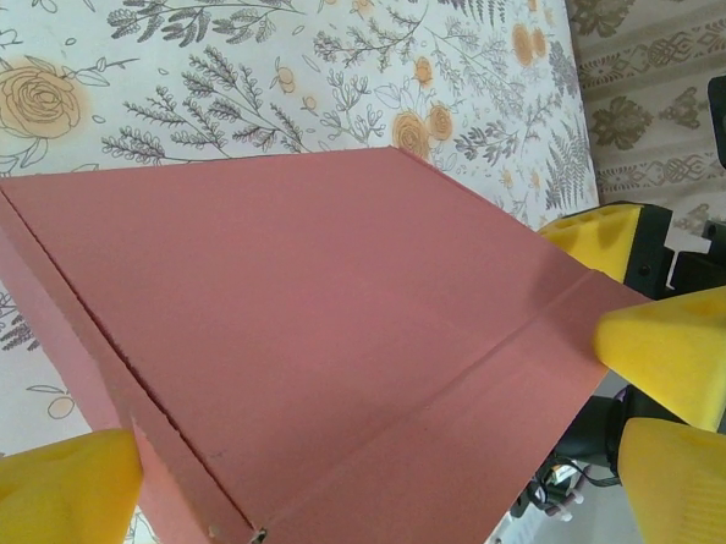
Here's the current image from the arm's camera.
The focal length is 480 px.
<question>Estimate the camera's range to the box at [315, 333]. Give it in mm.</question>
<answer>About 123 millimeters.</answer>
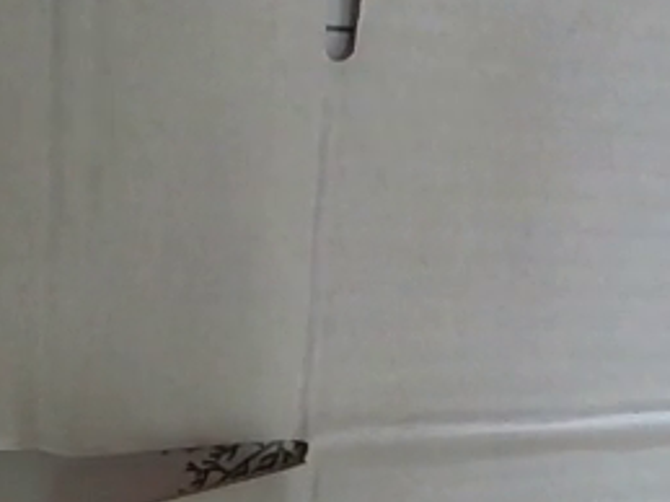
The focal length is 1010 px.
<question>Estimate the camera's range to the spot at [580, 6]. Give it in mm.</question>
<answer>About 135 millimeters.</answer>
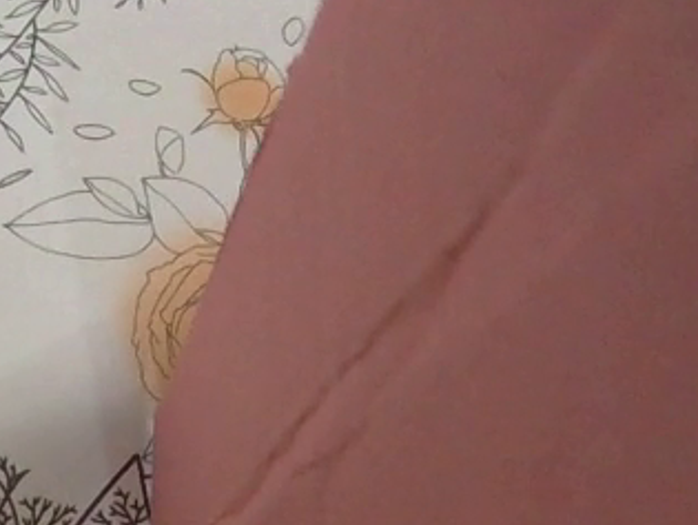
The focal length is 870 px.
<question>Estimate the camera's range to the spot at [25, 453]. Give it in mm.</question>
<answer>About 126 millimeters.</answer>
